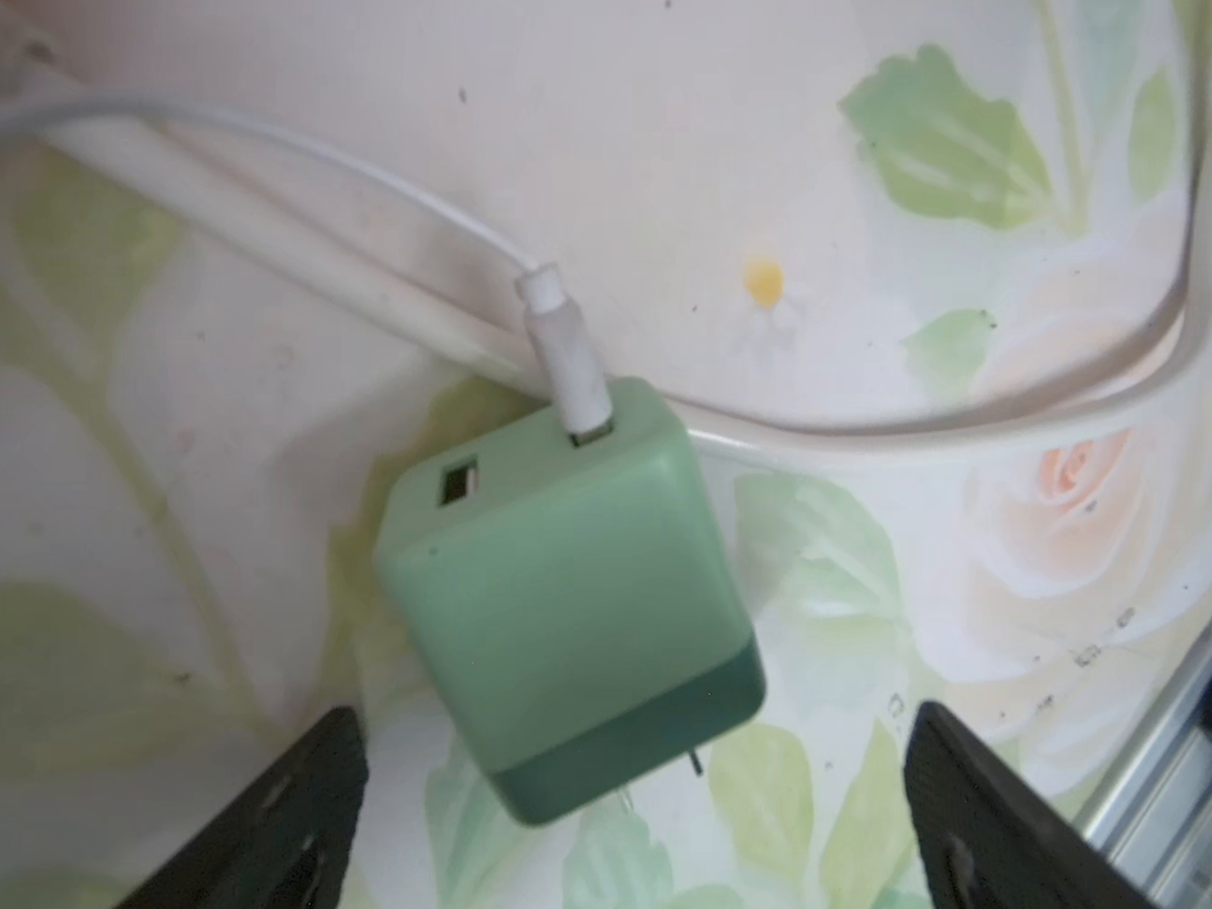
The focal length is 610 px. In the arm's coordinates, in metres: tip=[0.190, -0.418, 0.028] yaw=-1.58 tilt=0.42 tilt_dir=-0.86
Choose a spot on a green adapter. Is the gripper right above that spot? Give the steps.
Green adapter: at (555, 576)
Spot straight below the gripper: (642, 744)
Error right in the picture ~ -0.013 m
Error up in the picture ~ 0.033 m
Picture right, in the arm's axes = (cos(yaw), sin(yaw)) = (cos(-1.58), sin(-1.58)) = (-0.009, -1.000)
Picture up, in the arm's axes = (-sin(yaw), cos(yaw)) = (1.000, -0.009)
Move = error right * picture right + error up * picture up = -0.013 * (-0.009, -1.000) + 0.033 * (1.000, -0.009) = (0.033, 0.013) m
New position = tip + move = (0.190, -0.418) + (0.033, 0.013) = (0.223, -0.405) m
Length of the move = sqrt(0.033**2 + 0.013**2) = 0.035 m
Lined up (within 0.02 m)? 0.035 >= 0.02, so no
